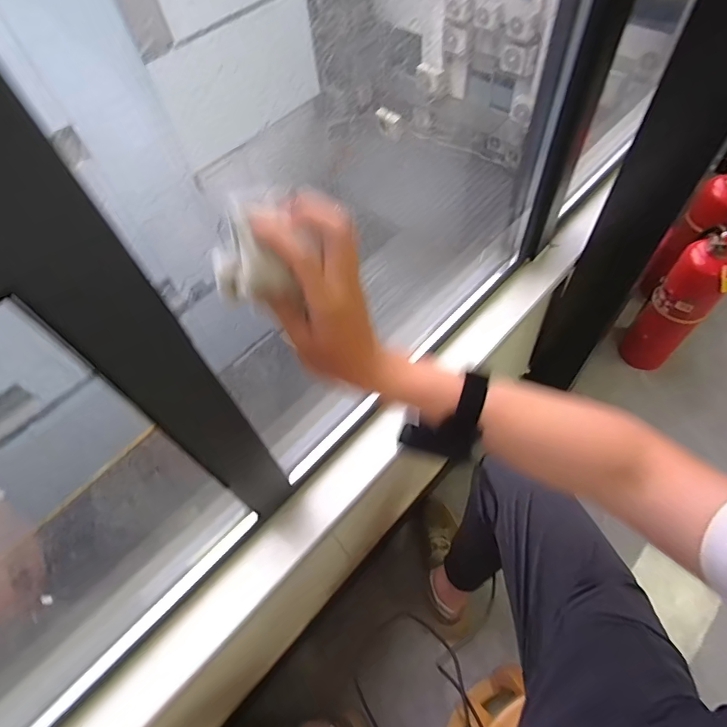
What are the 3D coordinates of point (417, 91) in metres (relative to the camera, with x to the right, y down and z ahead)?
(0.094, -0.472, 0.774)

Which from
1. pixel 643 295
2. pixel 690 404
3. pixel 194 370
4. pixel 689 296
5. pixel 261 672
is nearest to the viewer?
pixel 194 370

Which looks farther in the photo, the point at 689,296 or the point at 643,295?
the point at 643,295

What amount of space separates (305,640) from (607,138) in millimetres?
1410

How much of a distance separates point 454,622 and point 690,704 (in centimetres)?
50.8

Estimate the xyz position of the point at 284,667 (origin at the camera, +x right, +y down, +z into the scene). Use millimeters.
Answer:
(-173, 671, 987)

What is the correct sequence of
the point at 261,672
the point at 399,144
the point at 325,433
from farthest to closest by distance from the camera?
the point at 261,672 > the point at 399,144 > the point at 325,433

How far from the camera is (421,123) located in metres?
0.809

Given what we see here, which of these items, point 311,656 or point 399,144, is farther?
point 311,656

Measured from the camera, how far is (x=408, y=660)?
918mm

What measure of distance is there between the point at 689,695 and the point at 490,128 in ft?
2.670

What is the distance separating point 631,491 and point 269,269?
0.331 m

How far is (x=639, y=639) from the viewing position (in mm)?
515

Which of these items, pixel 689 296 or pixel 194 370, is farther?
pixel 689 296

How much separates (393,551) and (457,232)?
86.9cm

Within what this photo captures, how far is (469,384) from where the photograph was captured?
399 mm

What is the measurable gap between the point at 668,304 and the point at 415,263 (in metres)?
0.737

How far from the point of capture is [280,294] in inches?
12.90

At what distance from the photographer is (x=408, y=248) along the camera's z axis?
0.989 metres

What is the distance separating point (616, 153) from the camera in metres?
1.023

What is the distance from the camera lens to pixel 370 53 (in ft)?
2.527

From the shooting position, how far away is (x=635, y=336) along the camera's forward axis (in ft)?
4.329

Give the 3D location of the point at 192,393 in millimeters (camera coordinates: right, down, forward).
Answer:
(-147, 26, 387)
